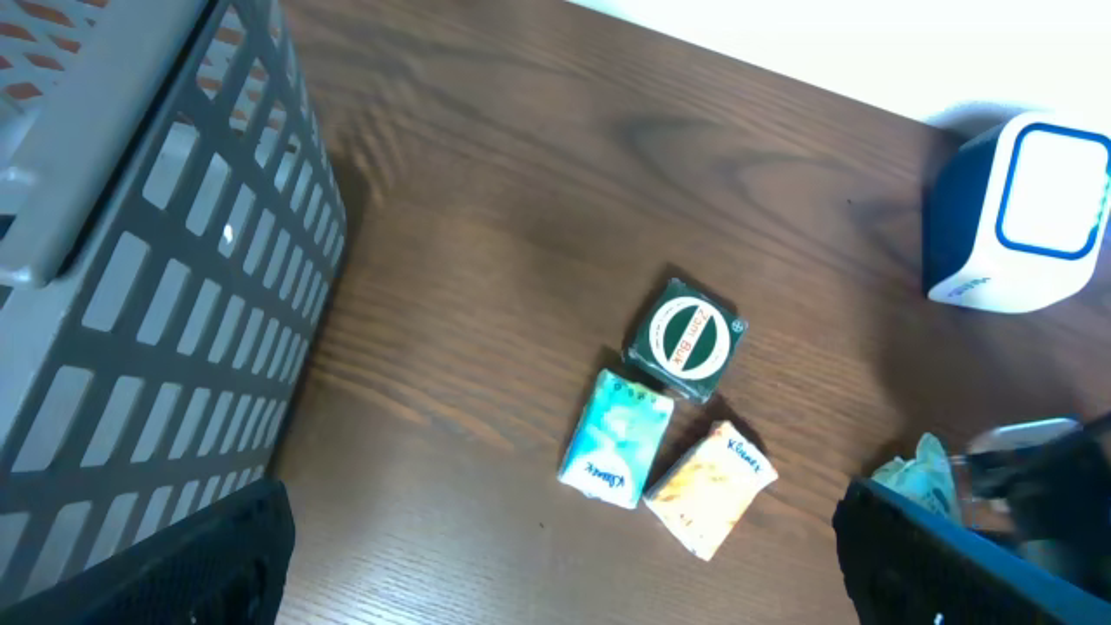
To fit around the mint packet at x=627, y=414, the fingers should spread 5.1 cm.
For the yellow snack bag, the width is 5.2 cm.
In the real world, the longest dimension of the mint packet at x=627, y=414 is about 7.6 cm.
